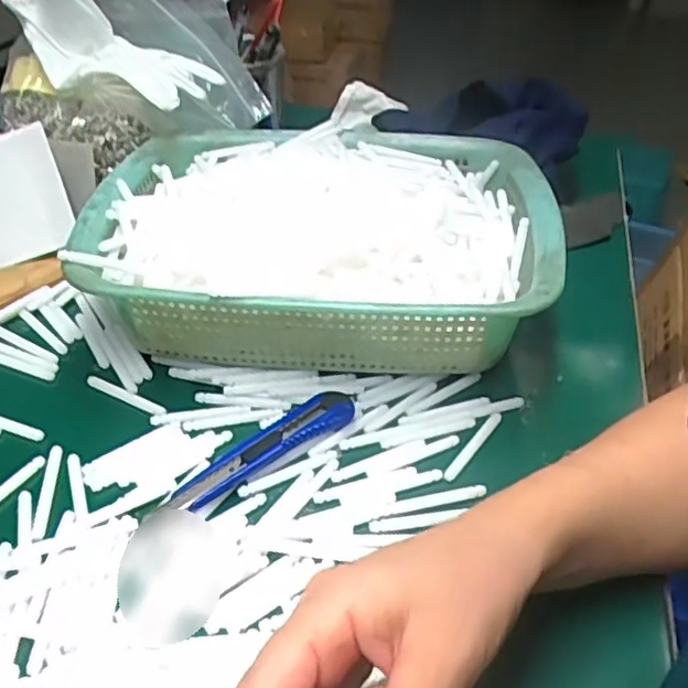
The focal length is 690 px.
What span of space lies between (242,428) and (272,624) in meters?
0.125

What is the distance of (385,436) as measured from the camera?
40.2 centimetres

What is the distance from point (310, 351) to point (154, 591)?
6.29 inches

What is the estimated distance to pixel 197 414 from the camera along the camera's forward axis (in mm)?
410

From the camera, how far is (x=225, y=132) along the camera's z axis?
54.7 centimetres

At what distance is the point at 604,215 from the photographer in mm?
576

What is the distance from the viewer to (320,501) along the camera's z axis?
368mm

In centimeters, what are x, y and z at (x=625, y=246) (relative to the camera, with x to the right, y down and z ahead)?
(23.2, -8.0, 56.4)

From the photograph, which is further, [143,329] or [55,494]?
[143,329]

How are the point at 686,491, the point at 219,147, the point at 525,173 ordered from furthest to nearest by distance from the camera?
the point at 219,147, the point at 525,173, the point at 686,491

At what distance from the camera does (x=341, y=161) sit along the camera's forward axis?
48.5 cm

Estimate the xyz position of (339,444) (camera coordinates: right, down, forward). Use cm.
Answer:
(-0.3, 5.8, 39.7)

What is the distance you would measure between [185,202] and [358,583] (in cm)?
31.1

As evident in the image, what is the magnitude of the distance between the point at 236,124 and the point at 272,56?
0.324ft

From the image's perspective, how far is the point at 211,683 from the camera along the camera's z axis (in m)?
0.294

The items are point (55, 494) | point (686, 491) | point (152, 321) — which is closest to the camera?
point (686, 491)

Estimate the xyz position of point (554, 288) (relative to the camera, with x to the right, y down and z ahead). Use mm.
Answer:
(116, -31, 379)

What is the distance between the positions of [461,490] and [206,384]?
16.8 centimetres

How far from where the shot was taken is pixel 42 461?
383mm

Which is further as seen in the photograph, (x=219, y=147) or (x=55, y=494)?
(x=219, y=147)

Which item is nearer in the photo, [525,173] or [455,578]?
[455,578]

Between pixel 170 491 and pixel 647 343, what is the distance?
583 millimetres

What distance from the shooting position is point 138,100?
1.692 feet
